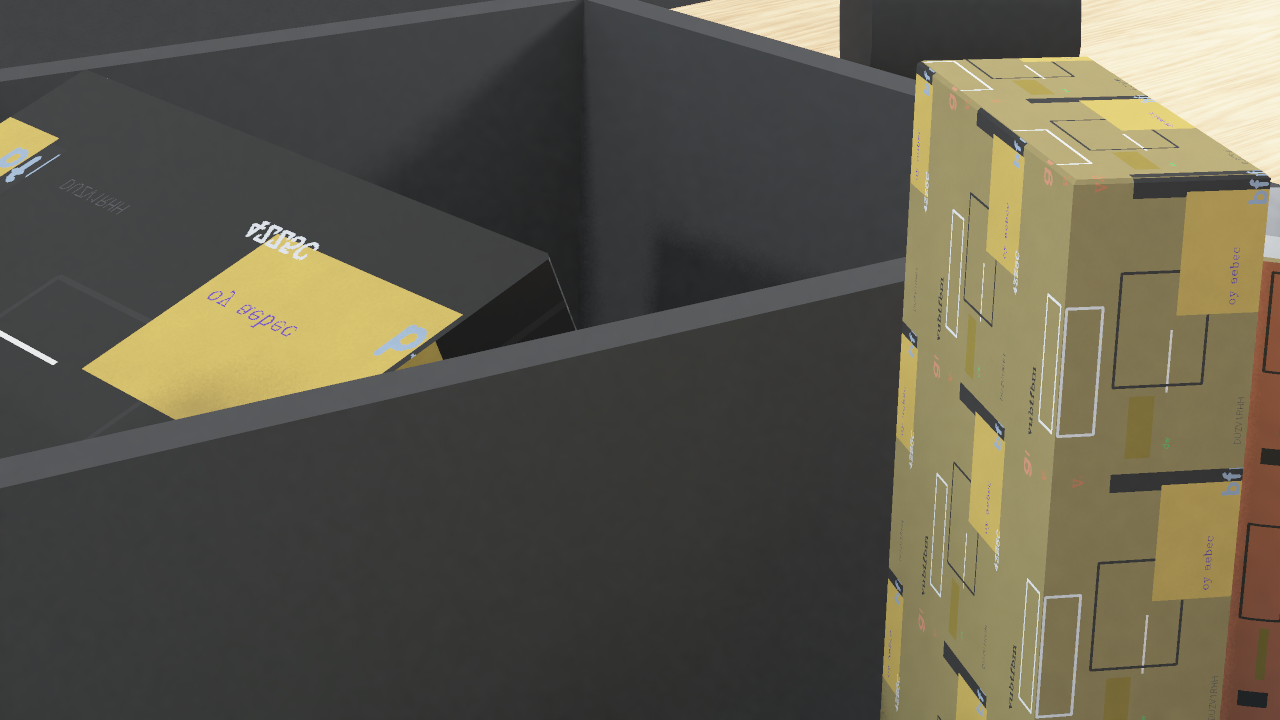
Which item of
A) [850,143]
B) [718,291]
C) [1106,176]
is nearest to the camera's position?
[1106,176]

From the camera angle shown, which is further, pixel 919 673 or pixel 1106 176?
pixel 919 673

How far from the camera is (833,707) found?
73.6cm

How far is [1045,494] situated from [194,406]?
0.689 feet

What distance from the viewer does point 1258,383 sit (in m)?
0.712

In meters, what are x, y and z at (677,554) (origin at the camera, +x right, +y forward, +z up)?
(0.008, 0.689, -0.044)

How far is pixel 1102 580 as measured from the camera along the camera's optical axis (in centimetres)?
58.1

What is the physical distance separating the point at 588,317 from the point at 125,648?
0.442 m

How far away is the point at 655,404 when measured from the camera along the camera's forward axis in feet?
2.207

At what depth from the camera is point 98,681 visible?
599mm

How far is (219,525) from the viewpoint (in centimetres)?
60.7

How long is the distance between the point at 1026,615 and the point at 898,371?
0.139 metres

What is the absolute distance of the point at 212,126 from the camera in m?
0.800

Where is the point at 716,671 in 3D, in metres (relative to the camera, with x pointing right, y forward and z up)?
(0.018, 0.707, -0.072)

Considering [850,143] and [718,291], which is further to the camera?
[718,291]

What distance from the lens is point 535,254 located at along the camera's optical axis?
698 mm

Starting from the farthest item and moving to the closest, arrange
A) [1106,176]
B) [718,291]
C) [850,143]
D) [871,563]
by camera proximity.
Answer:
[718,291]
[850,143]
[871,563]
[1106,176]

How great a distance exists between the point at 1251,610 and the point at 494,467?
19.8 cm

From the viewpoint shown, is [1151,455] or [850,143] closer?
[1151,455]

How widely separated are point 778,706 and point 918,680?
0.071m

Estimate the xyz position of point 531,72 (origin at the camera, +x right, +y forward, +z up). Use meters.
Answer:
(-0.035, 0.993, 0.093)

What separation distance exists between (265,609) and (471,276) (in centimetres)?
11.2

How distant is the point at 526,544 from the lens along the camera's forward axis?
660 mm
